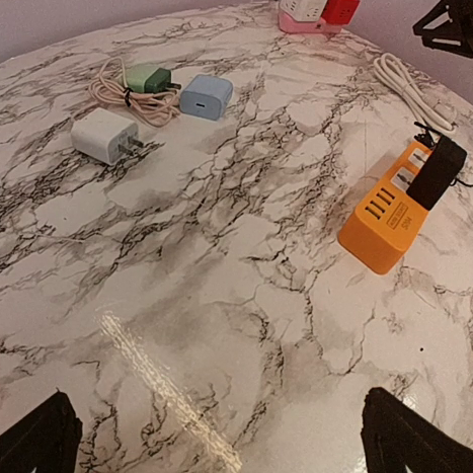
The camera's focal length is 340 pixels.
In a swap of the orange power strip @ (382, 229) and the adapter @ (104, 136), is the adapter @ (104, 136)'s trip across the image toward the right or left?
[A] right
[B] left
[A] right
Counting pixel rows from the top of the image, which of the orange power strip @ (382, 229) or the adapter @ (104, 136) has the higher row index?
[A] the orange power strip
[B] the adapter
[A] the orange power strip
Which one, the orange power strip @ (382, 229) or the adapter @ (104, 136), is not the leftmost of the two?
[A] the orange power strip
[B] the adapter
[A] the orange power strip
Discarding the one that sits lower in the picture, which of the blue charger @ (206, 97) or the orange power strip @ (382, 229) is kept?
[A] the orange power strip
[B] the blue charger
[B] the blue charger
